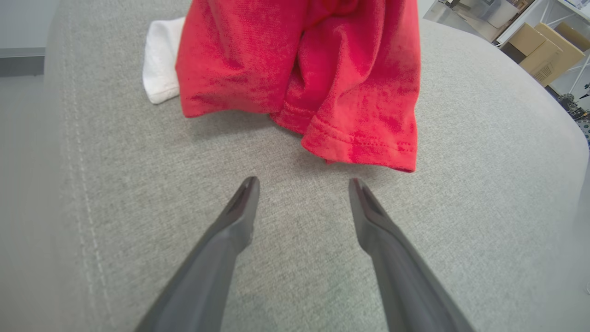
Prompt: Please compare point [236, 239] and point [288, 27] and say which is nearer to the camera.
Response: point [236, 239]

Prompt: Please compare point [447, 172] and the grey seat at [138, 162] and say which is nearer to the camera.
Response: the grey seat at [138, 162]

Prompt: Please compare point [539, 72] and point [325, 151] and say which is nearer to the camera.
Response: point [325, 151]

